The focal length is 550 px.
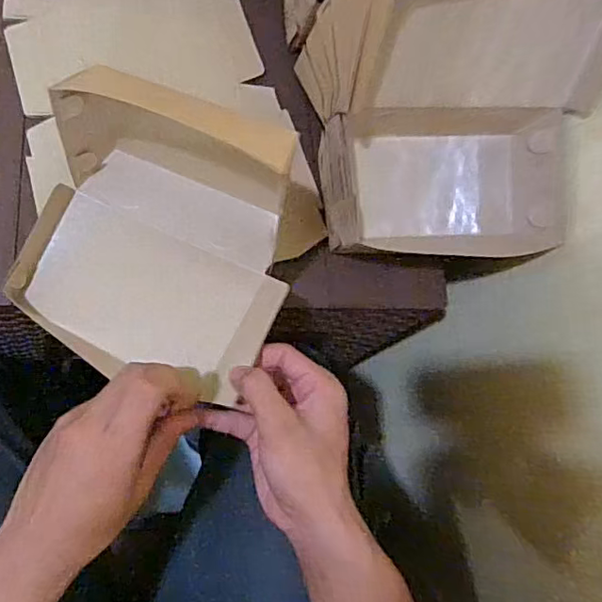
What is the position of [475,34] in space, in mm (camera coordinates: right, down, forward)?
(121, -203, 457)

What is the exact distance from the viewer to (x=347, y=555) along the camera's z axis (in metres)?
0.367

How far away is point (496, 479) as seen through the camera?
0.625 m

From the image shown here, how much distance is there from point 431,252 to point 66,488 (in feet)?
1.186

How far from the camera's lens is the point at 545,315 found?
21.87 inches

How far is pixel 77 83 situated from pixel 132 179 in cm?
10.5

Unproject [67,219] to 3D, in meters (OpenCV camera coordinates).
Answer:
(-0.202, -0.070, 0.435)

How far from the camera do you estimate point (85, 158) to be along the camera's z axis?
430mm

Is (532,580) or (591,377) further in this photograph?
(532,580)

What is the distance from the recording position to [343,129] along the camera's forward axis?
471 millimetres

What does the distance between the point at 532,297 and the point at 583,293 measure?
0.057 metres

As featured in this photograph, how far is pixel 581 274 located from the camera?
513 mm

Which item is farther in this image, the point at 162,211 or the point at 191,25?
the point at 191,25

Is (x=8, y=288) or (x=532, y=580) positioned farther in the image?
(x=532, y=580)

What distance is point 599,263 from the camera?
0.495 meters

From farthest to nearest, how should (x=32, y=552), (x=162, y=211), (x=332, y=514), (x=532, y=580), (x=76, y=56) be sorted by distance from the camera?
(x=532, y=580) → (x=76, y=56) → (x=162, y=211) → (x=332, y=514) → (x=32, y=552)

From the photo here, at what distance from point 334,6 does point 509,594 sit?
0.569m

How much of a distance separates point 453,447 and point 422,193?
0.303 m

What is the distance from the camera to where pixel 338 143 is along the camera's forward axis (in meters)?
0.478

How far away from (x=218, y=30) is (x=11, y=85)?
8.61 inches

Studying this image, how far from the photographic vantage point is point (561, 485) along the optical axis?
0.553 meters

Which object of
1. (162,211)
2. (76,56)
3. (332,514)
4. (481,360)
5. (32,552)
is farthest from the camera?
(481,360)

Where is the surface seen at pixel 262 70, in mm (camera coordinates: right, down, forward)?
(-46, -236, 563)
